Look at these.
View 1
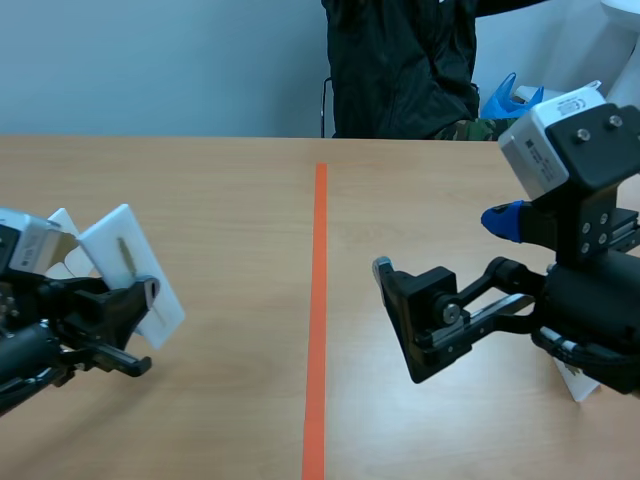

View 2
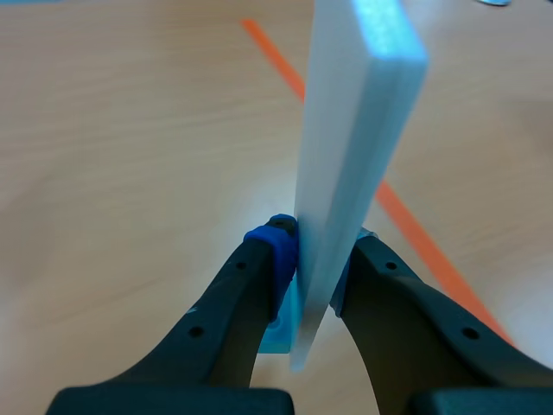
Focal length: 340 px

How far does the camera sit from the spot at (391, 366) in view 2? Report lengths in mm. 84
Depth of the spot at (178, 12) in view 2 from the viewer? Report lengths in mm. 427
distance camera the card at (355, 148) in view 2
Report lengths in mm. 56
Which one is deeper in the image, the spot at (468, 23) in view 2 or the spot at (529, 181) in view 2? spot at (468, 23) in view 2
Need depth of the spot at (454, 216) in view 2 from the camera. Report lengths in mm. 281
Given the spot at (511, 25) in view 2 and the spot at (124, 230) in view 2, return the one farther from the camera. spot at (511, 25) in view 2
